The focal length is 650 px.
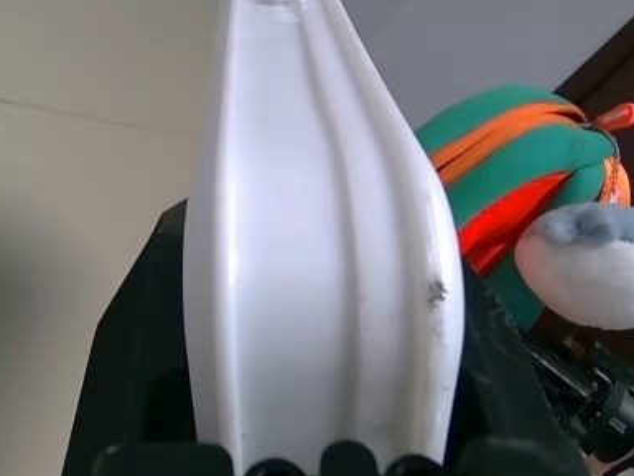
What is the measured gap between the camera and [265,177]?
0.086 m

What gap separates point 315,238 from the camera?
8.1 centimetres

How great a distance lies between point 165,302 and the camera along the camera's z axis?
87 millimetres

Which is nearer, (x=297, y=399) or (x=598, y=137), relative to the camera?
(x=297, y=399)

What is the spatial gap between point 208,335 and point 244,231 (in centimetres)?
1.4

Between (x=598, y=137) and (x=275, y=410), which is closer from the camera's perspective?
(x=275, y=410)

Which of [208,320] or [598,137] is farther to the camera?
[598,137]

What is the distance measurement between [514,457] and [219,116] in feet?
0.190

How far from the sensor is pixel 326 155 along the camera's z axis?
0.293 ft

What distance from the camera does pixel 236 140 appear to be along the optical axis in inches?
3.56

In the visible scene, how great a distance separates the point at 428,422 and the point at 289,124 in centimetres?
4.4

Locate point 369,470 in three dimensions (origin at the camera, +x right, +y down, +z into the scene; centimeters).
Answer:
(0.5, 2.2, 6.6)

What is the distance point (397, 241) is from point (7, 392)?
0.257 meters

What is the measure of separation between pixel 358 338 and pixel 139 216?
15.65 inches

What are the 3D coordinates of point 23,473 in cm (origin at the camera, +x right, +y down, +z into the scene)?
(-12.1, 9.7, 26.3)

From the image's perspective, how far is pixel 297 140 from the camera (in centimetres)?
9.1

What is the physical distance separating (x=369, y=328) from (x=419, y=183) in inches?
0.77

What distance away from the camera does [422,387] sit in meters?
0.077

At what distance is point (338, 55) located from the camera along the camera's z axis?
0.107m

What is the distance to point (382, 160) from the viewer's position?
88 mm

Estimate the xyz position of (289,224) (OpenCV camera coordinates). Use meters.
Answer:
(-0.004, -0.002, 0.082)
